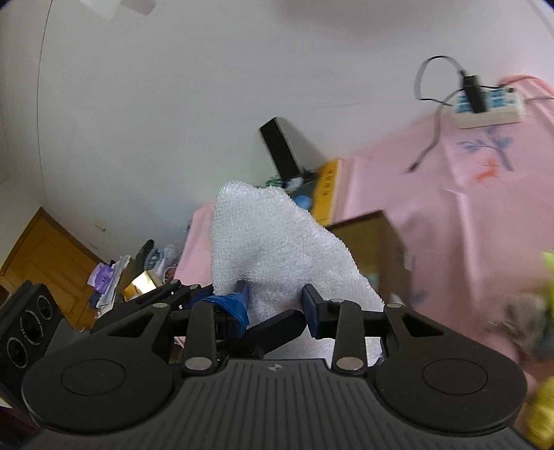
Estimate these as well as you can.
Let me know the depth of the spot at x=239, y=76. Report lengths in centimetres. Format: JSON
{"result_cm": 54.6}
What's the as-the-crow-flies distance from the spot at x=376, y=153 to the spot at x=291, y=172? Report lengths in centimetres. Format: JSON
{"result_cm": 21.4}
Is the spot at x=291, y=172 or the spot at x=389, y=186 the nearer one? Format: JSON
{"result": "spot at x=389, y=186"}
Does the camera see the spot at x=483, y=301 at a greater distance than the spot at x=206, y=88? Format: JSON
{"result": false}
